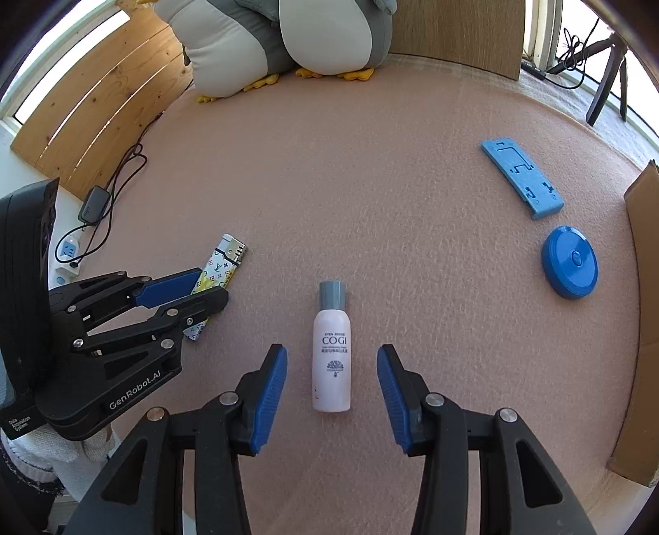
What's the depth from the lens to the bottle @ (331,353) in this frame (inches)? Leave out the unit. 4.9
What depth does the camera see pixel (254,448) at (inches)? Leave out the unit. 2.4
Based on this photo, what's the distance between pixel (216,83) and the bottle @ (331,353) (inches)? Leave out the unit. 14.9
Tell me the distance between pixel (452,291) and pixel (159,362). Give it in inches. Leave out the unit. 6.3
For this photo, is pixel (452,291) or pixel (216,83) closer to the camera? pixel (452,291)
